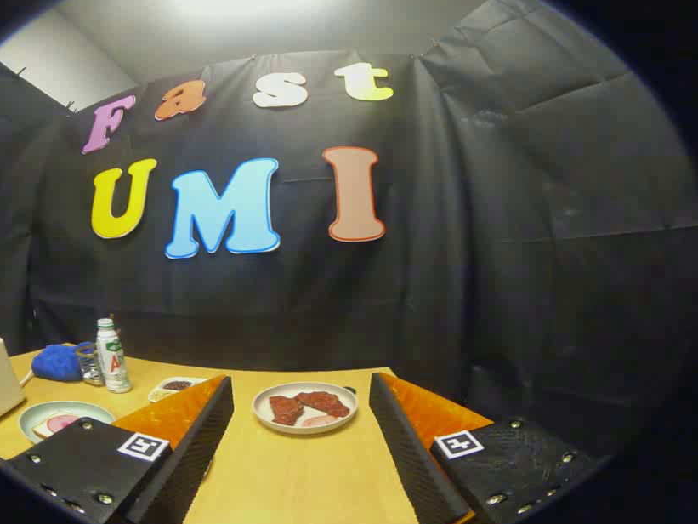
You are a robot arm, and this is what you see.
depth reading for the spot at 313,388: 18.1in.
the spot at 167,350 depth estimate: 24.4in.
farther from viewpoint the spot at 240,77 vs the spot at 524,212: The spot at 240,77.
estimated 3D distance, the spot at 398,244 to the spot at 313,388: 15.4in.
depth to the spot at 506,302: 22.7in.
camera depth of the spot at 397,139: 23.6in.
